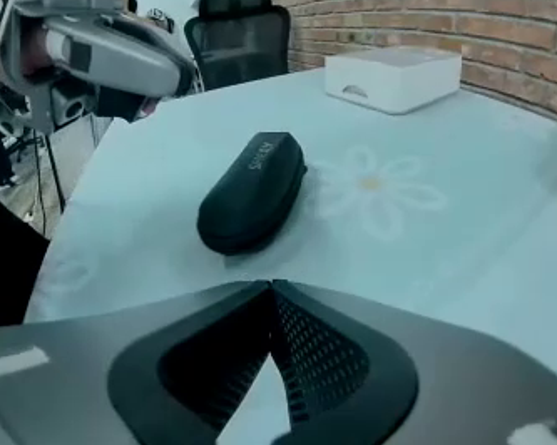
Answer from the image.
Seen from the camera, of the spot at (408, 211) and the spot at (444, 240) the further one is the spot at (408, 211).
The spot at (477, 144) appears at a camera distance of 0.283 metres.
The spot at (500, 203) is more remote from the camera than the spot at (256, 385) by 0.066 metres.
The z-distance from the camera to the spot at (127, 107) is 0.176 metres.
